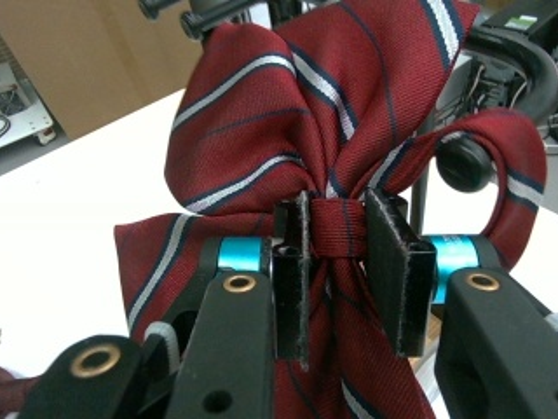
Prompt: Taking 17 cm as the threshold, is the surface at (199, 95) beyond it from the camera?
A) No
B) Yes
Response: A)

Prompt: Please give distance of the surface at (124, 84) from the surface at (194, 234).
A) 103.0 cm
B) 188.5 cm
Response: B)

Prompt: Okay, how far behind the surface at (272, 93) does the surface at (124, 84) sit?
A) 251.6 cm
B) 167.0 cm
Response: B)

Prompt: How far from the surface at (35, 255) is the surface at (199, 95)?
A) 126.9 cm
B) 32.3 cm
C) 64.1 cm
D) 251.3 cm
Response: B)

